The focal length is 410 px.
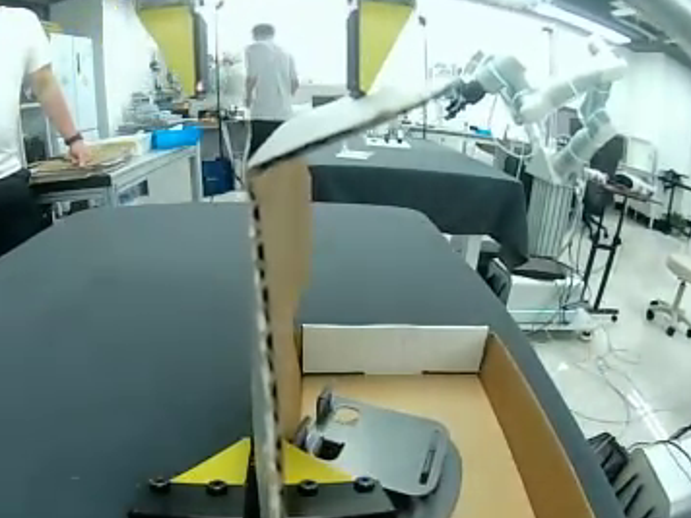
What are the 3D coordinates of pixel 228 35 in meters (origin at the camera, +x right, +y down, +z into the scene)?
(-1.174, -2.542, 3.969)

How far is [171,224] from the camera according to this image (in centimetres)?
62.3

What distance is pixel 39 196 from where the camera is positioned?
114.9 centimetres

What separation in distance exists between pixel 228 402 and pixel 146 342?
110mm

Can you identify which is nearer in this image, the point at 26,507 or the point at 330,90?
the point at 26,507

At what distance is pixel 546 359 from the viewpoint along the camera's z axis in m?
1.622

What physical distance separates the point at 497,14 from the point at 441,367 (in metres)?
4.968

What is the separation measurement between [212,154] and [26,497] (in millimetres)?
4424

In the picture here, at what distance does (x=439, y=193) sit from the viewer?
121.4cm

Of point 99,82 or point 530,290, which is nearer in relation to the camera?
point 530,290

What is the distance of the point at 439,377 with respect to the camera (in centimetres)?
29.7

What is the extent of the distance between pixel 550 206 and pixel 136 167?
1821mm

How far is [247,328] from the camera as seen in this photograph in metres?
0.352

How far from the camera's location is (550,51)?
65.05 inches

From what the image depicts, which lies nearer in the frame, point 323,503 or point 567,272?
point 323,503

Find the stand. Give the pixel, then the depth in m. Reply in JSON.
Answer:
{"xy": [391, 453], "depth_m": 0.183}

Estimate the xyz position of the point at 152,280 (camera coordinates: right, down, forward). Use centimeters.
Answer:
(-21.9, 2.2, 43.0)

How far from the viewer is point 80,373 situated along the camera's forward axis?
10.44 inches
